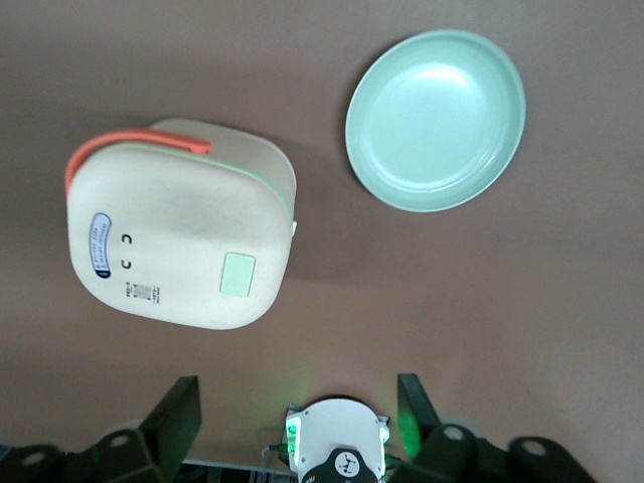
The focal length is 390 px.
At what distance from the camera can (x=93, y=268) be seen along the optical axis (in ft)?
1.08

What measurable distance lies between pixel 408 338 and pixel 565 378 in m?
0.29

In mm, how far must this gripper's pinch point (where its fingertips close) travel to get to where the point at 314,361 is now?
502

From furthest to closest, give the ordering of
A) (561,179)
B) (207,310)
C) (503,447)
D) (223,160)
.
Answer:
1. (503,447)
2. (561,179)
3. (207,310)
4. (223,160)

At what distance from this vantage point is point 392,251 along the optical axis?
1.763 ft

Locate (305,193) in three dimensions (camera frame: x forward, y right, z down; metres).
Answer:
(0.496, -0.027, -0.062)

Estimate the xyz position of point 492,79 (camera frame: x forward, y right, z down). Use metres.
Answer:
(0.420, 0.181, -0.177)

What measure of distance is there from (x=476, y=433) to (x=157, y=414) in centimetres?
76.3

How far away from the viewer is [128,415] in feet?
2.29

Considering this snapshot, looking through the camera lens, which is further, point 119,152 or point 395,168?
point 395,168

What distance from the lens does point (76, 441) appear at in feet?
2.41

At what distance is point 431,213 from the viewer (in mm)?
510

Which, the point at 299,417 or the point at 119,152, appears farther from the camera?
the point at 299,417

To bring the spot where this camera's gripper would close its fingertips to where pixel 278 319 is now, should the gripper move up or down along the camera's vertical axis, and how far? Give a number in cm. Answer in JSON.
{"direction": "down", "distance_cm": 6.5}

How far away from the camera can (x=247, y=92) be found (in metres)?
0.44

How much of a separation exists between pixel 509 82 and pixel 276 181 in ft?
0.91

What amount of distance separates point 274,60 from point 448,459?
42.5 centimetres

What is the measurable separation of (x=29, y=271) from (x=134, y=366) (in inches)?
8.54

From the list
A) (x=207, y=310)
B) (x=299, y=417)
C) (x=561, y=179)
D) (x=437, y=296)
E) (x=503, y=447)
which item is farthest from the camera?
(x=503, y=447)

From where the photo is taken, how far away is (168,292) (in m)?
0.34

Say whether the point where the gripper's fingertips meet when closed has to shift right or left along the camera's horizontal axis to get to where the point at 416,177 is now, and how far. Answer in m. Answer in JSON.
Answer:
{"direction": "right", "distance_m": 0.121}

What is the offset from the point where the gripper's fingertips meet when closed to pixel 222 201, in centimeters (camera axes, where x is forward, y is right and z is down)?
(15.3, -7.2, -8.6)

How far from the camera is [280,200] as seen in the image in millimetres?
336

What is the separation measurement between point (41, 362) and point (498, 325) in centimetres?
74.4

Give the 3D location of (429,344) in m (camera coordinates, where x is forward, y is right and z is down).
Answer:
(0.620, 0.164, 0.164)

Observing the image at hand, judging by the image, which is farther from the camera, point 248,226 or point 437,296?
point 437,296

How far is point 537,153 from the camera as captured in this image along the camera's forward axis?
0.47m
